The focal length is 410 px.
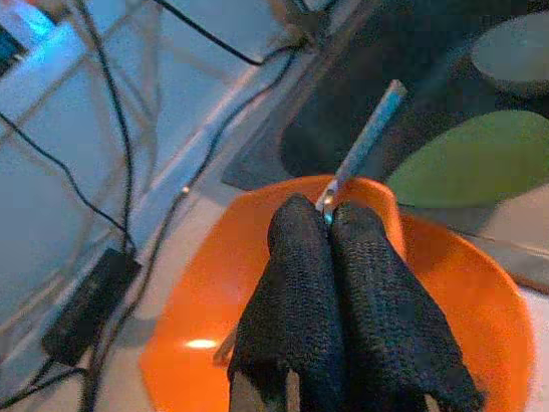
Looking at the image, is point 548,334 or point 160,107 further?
point 160,107

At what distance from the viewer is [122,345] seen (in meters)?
0.427

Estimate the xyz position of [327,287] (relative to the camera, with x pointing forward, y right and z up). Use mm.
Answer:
(66, 9, -13)

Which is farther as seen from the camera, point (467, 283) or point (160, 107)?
point (160, 107)

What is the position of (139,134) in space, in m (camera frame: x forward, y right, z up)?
(0.505, -0.167, 0.089)

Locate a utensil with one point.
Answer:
(363,142)

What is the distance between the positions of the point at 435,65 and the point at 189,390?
0.575m

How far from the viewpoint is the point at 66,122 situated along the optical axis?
447mm

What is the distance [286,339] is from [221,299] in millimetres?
274

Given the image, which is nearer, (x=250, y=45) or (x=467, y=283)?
(x=467, y=283)

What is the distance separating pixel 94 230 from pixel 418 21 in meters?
0.535

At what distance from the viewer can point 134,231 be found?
520 millimetres

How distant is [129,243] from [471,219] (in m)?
0.393

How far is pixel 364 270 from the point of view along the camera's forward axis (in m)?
0.069

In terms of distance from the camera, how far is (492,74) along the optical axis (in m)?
0.511

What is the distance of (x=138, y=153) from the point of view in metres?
0.512

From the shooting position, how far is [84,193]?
47.7cm

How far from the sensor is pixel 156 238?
1.684 feet
